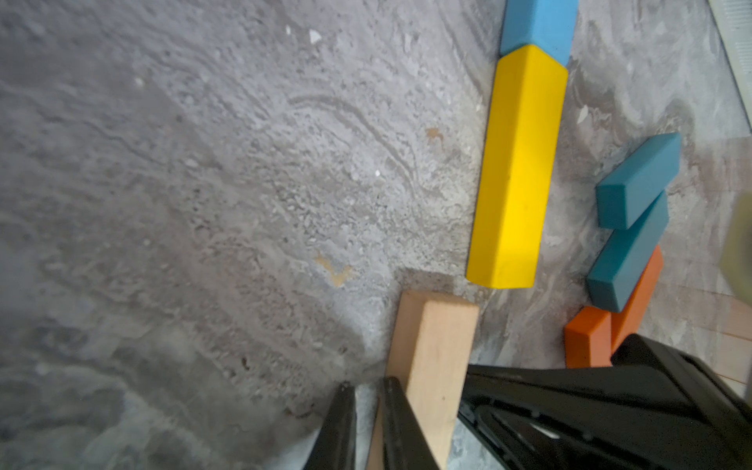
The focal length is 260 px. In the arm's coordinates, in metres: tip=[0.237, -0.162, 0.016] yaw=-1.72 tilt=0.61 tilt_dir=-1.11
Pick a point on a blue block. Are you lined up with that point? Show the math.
Blue block: pixel (630, 188)
Going straight down, the gripper lands at: (364, 382)
Error right in the picture ≈ 0.174 m
Error up in the picture ≈ 0.070 m
Picture right, in the arm's axes = (cos(yaw), sin(yaw)) = (cos(-1.72), sin(-1.72)) = (-0.149, -0.989)
Picture up, in the arm's axes = (-sin(yaw), cos(yaw)) = (0.989, -0.149)
Move = error right * picture right + error up * picture up = 0.174 * (-0.149, -0.989) + 0.070 * (0.989, -0.149) = (0.043, -0.183) m
Goal = tip + move = (0.237, -0.162) + (0.043, -0.183) = (0.280, -0.345) m
Distance to move = sqrt(0.043^2 + (-0.183)^2) = 0.188 m
Lined up (within 0.02 m)? 0.188 >= 0.02, so no
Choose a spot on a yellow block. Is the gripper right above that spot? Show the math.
Yellow block: pixel (531, 77)
Going straight down, the gripper lands at: (364, 382)
Error right in the picture ≈ 0.064 m
Error up in the picture ≈ 0.107 m
Picture right, in the arm's axes = (cos(yaw), sin(yaw)) = (cos(-1.72), sin(-1.72)) = (-0.149, -0.989)
Picture up, in the arm's axes = (-sin(yaw), cos(yaw)) = (0.989, -0.149)
Move = error right * picture right + error up * picture up = 0.064 * (-0.149, -0.989) + 0.107 * (0.989, -0.149) = (0.096, -0.079) m
Goal = tip + move = (0.237, -0.162) + (0.096, -0.079) = (0.333, -0.241) m
Distance to move = sqrt(0.096^2 + (-0.079)^2) = 0.124 m
Lined up (within 0.02 m)? 0.124 >= 0.02, so no
